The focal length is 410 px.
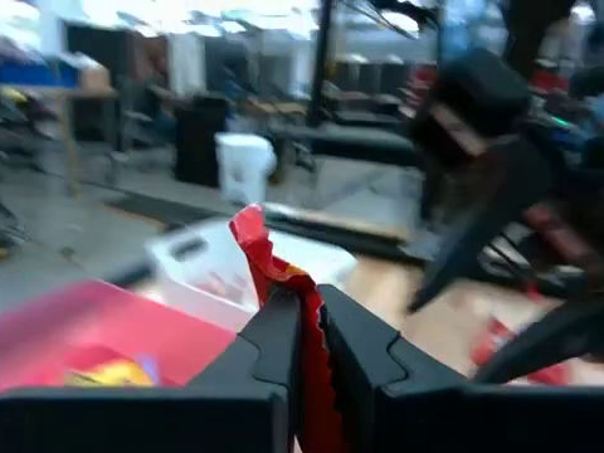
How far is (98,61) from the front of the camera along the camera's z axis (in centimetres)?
401.5

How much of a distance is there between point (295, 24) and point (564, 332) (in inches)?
186.51

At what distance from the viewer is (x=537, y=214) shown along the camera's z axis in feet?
0.62

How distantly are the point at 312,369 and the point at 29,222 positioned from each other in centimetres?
379.3

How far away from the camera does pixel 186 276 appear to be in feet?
1.60

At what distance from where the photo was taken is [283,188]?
4.15 m

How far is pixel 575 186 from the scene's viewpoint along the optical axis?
0.18 m

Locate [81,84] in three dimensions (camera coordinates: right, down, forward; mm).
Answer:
(-2053, -1316, 3622)

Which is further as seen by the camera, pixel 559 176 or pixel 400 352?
pixel 559 176

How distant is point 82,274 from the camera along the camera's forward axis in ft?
7.84

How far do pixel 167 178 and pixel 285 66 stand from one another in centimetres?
188.1

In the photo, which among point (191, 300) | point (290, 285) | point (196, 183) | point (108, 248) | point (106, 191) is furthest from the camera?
point (196, 183)

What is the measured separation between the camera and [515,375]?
0.514 feet

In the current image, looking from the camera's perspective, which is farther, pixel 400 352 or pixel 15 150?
pixel 15 150

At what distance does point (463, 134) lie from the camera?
197mm

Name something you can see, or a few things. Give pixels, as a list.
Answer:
- red candy packet (268, 257)

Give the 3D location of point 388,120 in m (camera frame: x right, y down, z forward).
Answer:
(0.244, -0.305, 1.196)

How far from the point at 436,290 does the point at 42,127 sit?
5.43 m
